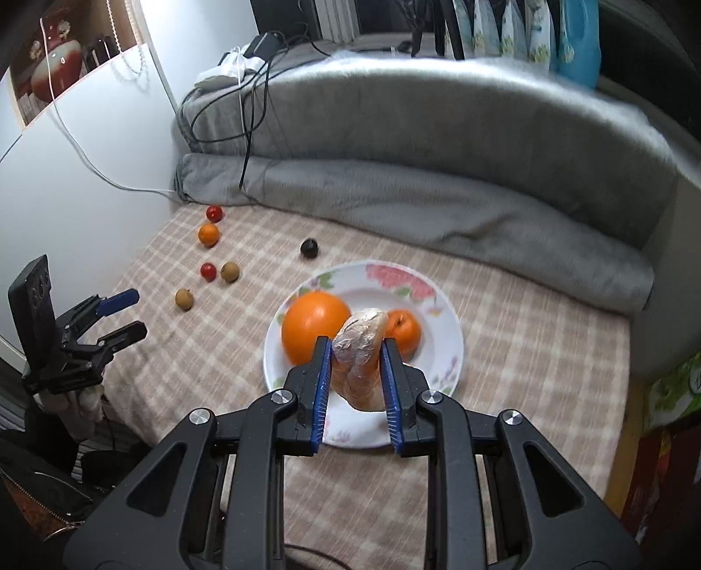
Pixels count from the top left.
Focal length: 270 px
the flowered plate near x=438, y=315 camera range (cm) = 23.5
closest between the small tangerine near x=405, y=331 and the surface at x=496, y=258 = small tangerine near x=405, y=331
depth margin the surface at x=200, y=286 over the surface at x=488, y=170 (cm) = 8.8
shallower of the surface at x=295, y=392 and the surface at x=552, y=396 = surface at x=295, y=392
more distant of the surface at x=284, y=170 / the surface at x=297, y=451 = surface at x=284, y=170
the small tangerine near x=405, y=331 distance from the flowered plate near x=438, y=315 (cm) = 3.8
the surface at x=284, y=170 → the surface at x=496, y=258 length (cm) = 31.0
